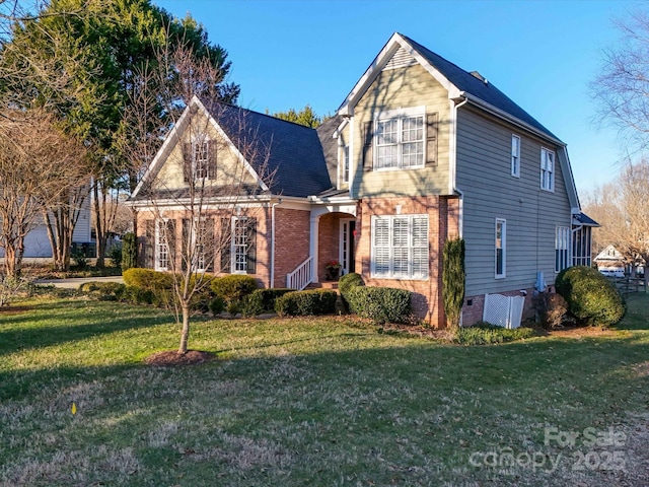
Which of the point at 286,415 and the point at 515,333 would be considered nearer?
the point at 286,415

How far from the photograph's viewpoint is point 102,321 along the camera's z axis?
514 inches

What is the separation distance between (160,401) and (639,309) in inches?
790

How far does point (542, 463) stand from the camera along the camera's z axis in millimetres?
5250

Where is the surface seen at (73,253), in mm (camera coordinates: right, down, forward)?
(-17204, 660, 34750)

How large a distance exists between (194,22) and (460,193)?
72.9ft

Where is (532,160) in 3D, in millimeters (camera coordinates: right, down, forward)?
(7271, -2884, 17688)

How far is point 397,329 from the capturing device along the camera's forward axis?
13055mm

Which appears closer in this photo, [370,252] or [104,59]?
[370,252]

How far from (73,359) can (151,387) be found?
2.52 m

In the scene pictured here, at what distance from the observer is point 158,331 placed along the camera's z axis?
465 inches

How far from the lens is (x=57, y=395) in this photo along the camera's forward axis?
23.0 feet

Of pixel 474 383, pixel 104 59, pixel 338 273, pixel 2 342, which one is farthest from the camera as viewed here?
pixel 104 59

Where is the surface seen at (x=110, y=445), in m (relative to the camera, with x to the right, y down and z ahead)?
(-2.20, 2.07, 5.19)

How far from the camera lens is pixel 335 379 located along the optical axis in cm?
797

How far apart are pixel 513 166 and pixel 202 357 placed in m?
12.0

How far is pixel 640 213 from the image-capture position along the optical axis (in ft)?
118

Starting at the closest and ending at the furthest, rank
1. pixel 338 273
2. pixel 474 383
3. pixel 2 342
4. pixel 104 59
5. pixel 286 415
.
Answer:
1. pixel 286 415
2. pixel 474 383
3. pixel 2 342
4. pixel 338 273
5. pixel 104 59

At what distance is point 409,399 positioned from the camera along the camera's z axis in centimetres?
716

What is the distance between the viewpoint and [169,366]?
27.9 feet

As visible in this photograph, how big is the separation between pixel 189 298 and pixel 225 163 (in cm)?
927

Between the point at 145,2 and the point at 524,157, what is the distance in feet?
68.6
